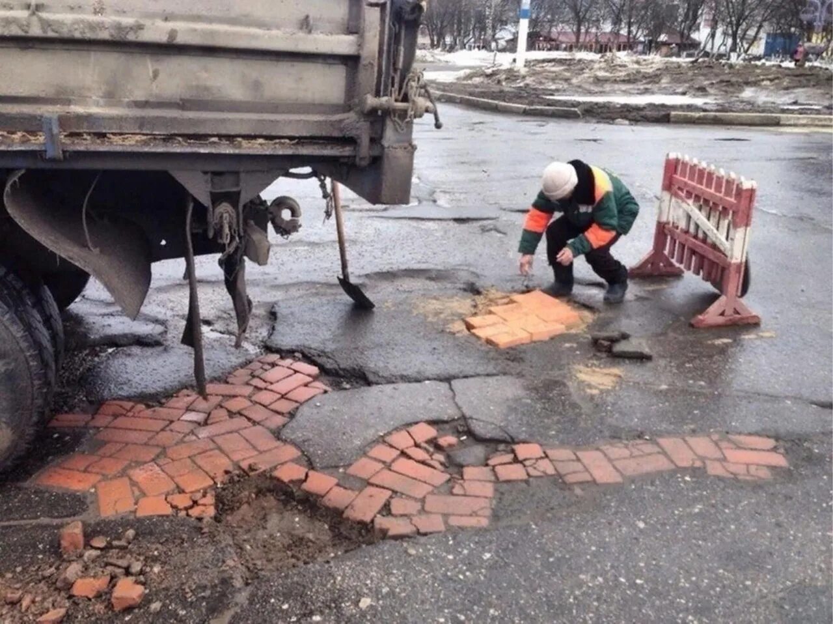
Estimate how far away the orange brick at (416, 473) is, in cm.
350.8
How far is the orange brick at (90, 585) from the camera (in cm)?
272.1
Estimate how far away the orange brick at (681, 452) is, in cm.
371.9
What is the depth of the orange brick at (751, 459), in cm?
371.9
